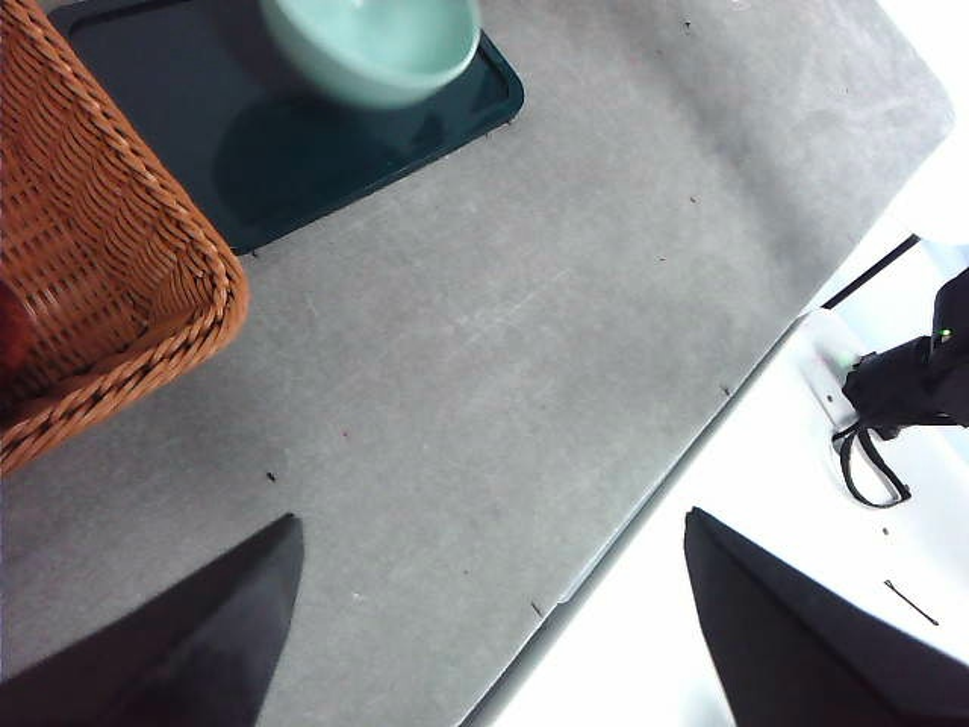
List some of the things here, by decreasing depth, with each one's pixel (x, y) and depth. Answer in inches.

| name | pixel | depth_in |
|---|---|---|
| light green bowl | [368, 53] | 16.9 |
| dark green tray | [258, 150] | 15.6 |
| brown wicker basket | [127, 287] | 13.0 |
| red object | [15, 320] | 10.6 |

